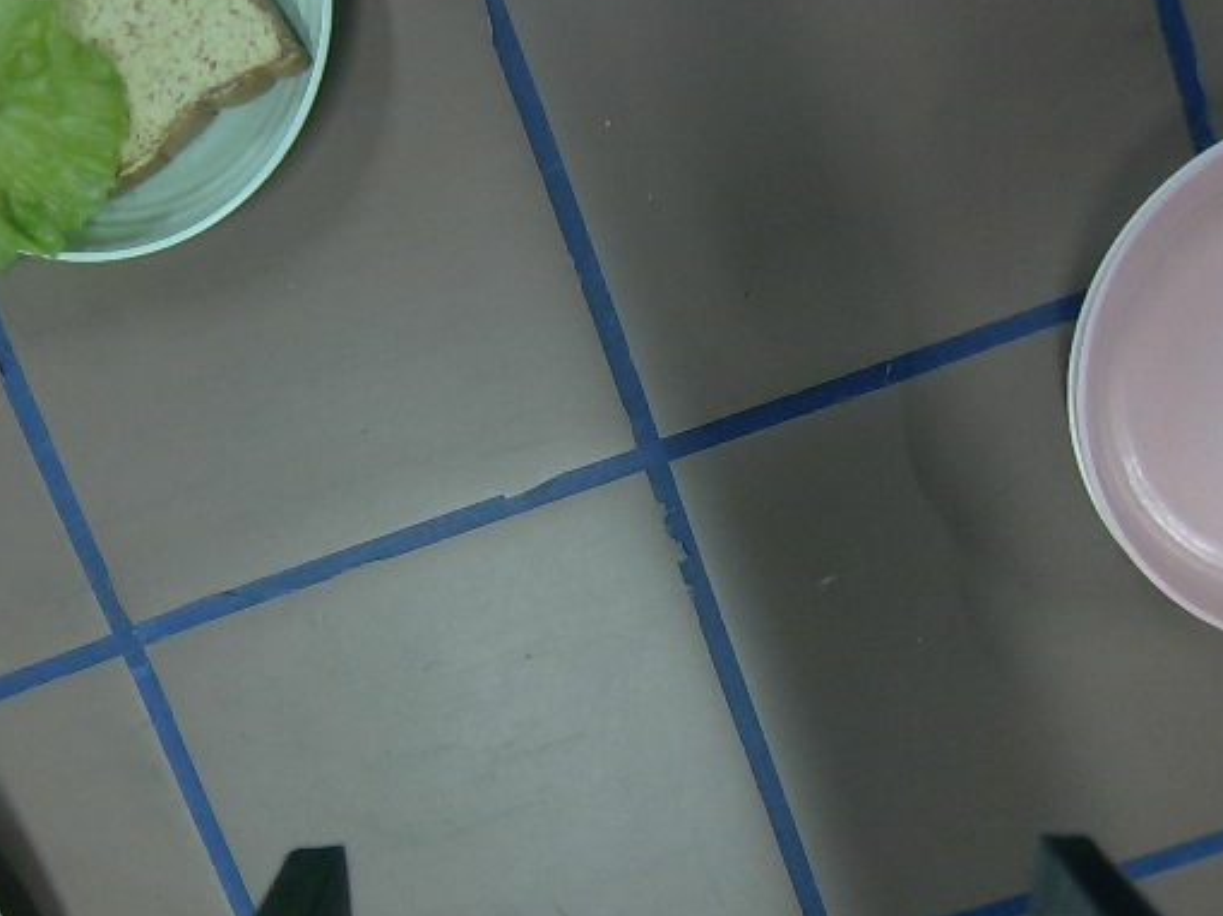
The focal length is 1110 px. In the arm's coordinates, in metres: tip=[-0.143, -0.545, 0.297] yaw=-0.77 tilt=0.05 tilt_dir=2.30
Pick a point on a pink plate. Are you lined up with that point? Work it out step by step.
Pink plate: pixel (1212, 395)
Spot straight below the gripper: (667, 522)
Offset right in the picture ≈ 0.214 m
Offset up in the picture ≈ 0.050 m
Picture right, in the arm's axes = (cos(yaw), sin(yaw)) = (cos(-0.77), sin(-0.77)) = (0.718, -0.696)
Picture up, in the arm's axes = (-sin(yaw), cos(yaw)) = (0.696, 0.718)
Move = offset right × picture right + offset up × picture up = 0.214 × (0.718, -0.696) + 0.050 × (0.696, 0.718) = (0.188, -0.113) m
Target = tip + move = (-0.143, -0.545) + (0.188, -0.113) = (0.045, -0.658) m
Distance to move = √(0.188² + (-0.113)²) = 0.219 m
Lined up (within 0.02 m)? 0.219 ≥ 0.02, so no
